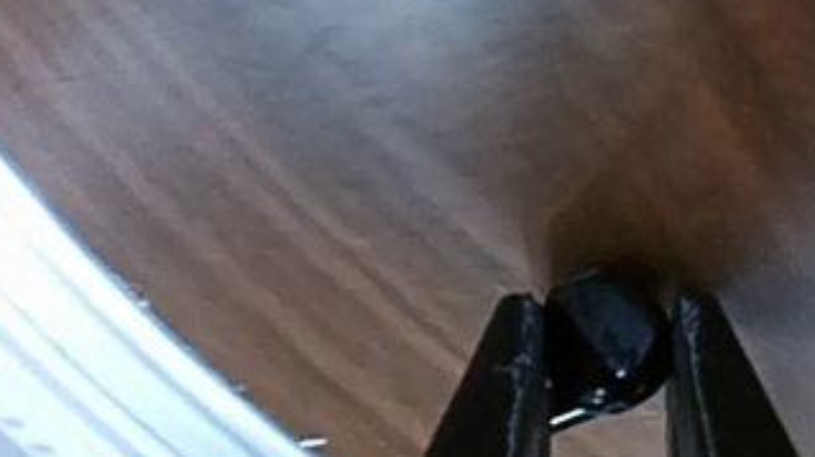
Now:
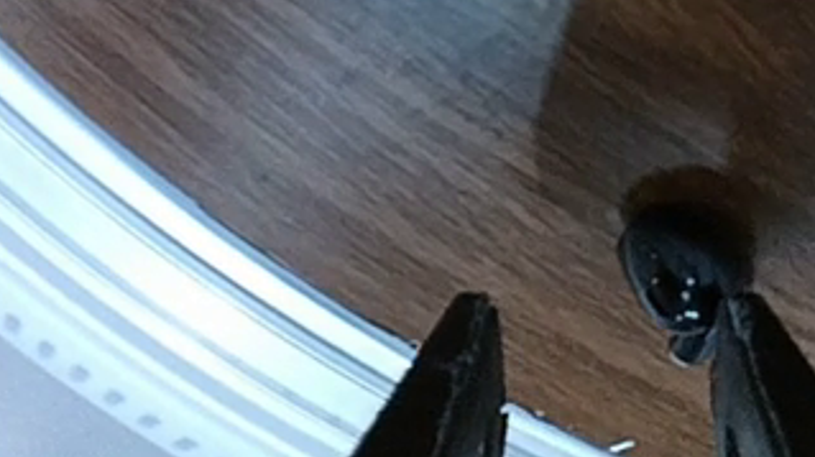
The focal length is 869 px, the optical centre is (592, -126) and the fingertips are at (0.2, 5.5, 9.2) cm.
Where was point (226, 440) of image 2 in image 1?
[18, 398]
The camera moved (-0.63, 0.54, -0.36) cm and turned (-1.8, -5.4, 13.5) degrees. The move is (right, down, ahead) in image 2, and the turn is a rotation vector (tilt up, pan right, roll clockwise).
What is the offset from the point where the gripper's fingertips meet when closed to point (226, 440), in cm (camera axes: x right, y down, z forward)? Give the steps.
Same point in image 1: (18, 398)
Lens distortion: too large to triangulate
Depth by eye ≈ 17.4 cm
Right of the camera ≈ -9.3 cm
Down from the camera ≈ 14.4 cm
From the fingertips = (right, down, depth) - fingertips = (-9.3, 14.4, 17.4) - (0.2, 5.5, 9.2) = (-9.5, 8.9, 8.2) cm
Would closing now pinch that exact spot? no
